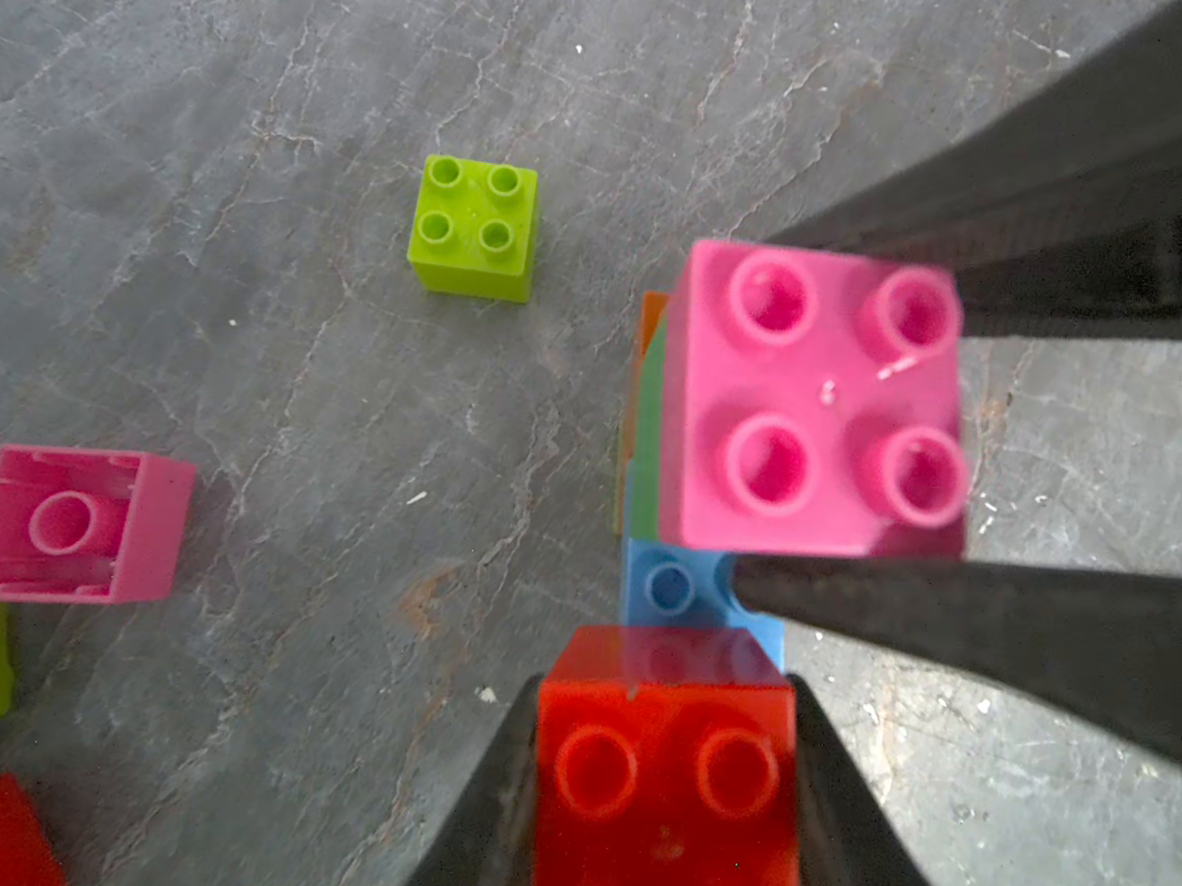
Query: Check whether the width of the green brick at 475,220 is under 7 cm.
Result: yes
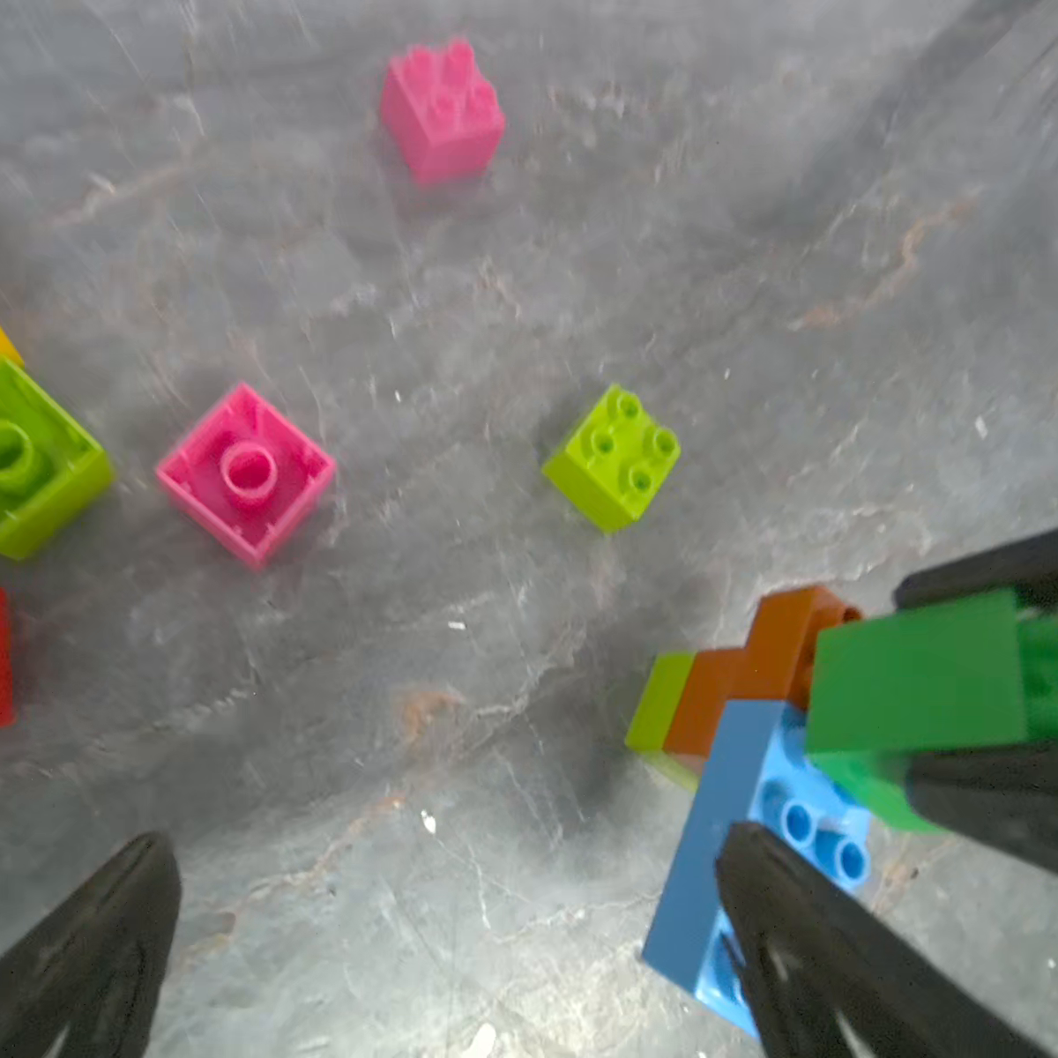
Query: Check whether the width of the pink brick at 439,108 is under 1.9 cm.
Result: no
